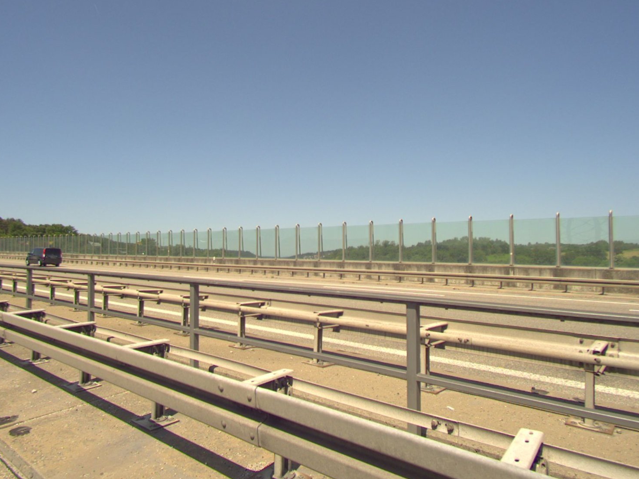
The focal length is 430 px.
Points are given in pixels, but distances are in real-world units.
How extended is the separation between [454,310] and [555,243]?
11296mm

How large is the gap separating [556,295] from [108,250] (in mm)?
43925

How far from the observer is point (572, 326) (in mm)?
9993

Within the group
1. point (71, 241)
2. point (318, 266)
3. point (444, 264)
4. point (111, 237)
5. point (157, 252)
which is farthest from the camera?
point (71, 241)

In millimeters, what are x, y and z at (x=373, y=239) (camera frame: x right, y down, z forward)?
(3286, -12, 26867)

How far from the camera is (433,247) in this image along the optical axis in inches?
969

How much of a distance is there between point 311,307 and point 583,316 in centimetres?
719

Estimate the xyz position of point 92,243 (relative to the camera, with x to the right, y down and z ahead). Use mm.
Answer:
(-26986, 469, 49653)

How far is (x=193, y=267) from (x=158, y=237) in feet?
26.5

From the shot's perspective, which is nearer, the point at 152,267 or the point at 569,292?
the point at 569,292

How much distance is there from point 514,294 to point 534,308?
22.2ft

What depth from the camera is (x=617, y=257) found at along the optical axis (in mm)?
19569

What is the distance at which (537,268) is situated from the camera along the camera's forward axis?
21314mm

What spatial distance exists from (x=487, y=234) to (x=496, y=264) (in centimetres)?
156

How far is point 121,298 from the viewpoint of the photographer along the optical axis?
8.58 m

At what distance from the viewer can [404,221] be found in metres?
25.8

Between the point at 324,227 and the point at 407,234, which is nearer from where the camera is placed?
the point at 407,234

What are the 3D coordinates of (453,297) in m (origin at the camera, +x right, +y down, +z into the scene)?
(5.26, 2.22, 17.48)

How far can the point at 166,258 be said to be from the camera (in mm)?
40205

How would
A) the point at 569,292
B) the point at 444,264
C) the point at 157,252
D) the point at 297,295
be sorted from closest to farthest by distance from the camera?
the point at 297,295 → the point at 569,292 → the point at 444,264 → the point at 157,252

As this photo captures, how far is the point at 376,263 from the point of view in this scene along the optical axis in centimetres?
2659

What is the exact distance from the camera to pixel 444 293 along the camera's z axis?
19.8 meters

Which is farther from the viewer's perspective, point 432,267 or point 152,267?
point 152,267
